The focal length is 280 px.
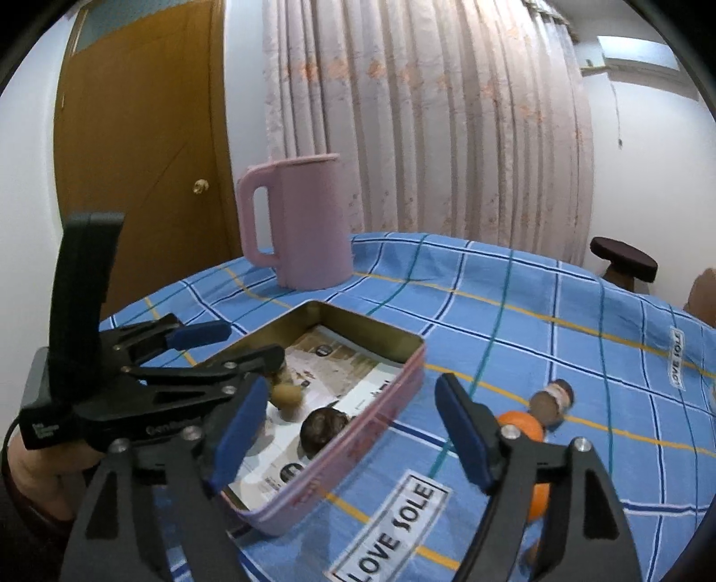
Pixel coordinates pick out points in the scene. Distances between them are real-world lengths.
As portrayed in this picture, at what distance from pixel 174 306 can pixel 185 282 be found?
6.0 cm

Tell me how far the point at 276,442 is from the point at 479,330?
9.95 inches

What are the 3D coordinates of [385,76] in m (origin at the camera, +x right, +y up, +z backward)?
(0.146, 0.920, -0.801)

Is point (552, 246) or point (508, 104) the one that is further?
point (552, 246)

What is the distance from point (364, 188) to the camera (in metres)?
1.033

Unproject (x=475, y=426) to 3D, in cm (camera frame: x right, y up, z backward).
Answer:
(4.0, -3.8, -7.4)

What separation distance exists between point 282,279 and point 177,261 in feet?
2.519

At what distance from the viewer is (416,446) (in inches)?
7.23

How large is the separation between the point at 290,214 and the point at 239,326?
181 mm

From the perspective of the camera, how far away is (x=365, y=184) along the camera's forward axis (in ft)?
3.400

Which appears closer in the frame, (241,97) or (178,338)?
(178,338)

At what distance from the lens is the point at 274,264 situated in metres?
0.433

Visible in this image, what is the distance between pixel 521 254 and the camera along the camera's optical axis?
1.169 feet

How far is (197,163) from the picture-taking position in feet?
2.733

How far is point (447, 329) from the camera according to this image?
313mm

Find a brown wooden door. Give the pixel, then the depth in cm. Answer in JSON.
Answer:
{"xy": [148, 148], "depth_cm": 69.0}

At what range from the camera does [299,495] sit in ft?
0.421

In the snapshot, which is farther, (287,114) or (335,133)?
(335,133)
